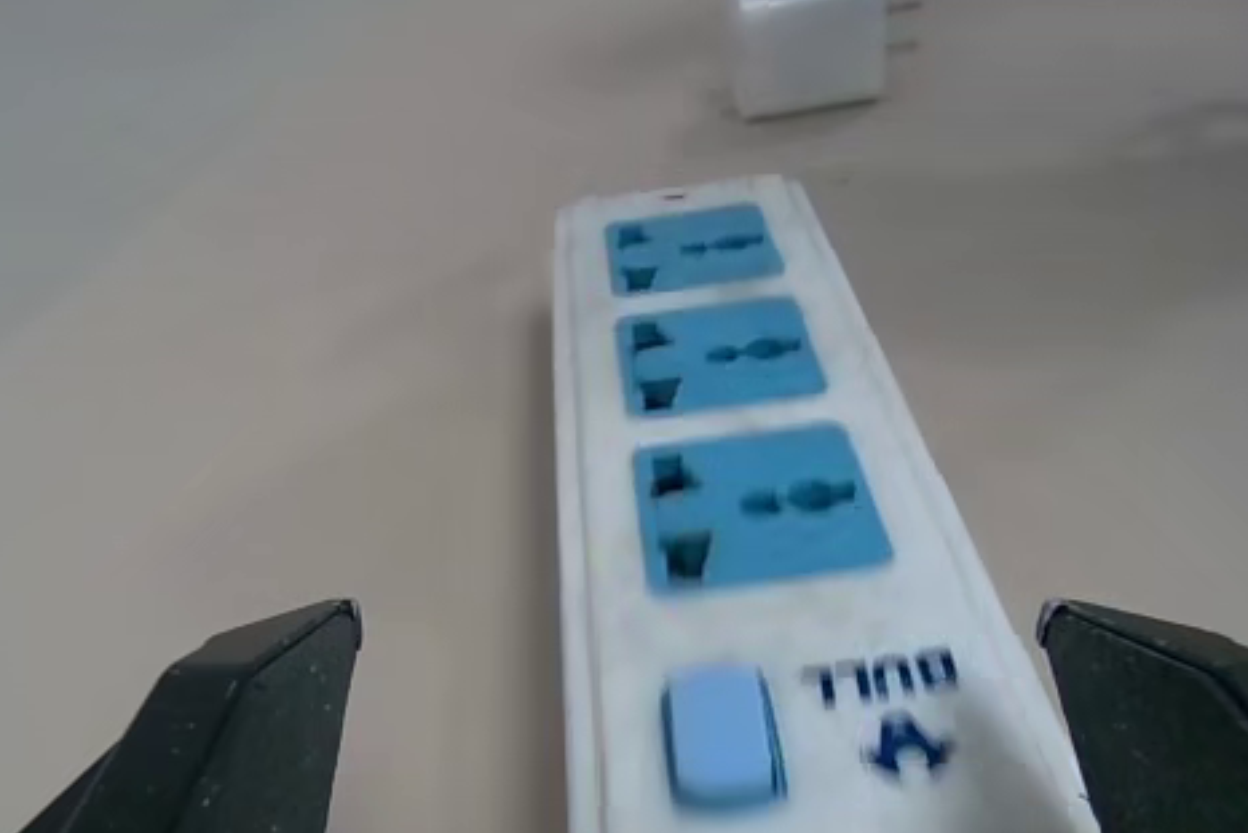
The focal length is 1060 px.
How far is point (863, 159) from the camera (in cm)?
31.2
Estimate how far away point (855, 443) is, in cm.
15.9
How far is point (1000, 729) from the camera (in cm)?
11.6
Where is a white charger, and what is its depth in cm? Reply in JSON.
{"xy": [815, 41], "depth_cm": 31.4}
